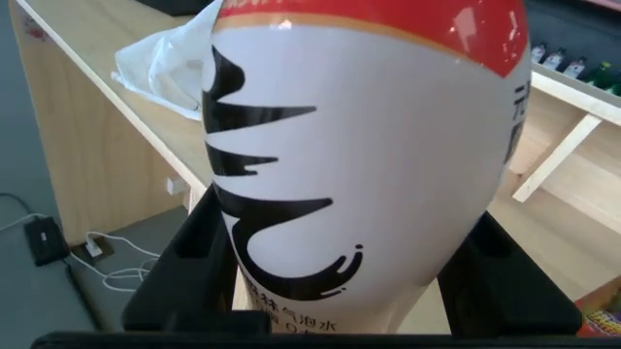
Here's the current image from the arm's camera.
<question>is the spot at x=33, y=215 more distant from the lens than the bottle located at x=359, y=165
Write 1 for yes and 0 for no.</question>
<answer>1</answer>
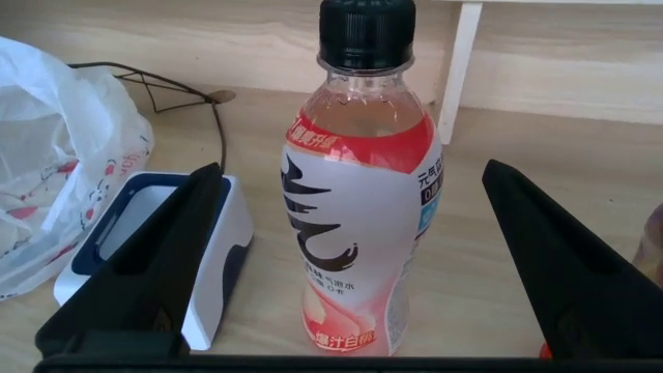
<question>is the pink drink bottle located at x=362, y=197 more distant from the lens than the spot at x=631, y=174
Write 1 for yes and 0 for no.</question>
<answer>0</answer>
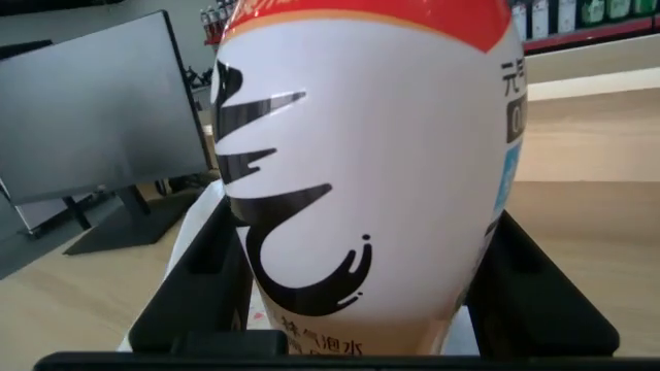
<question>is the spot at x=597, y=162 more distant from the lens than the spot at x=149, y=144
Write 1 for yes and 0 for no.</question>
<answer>0</answer>
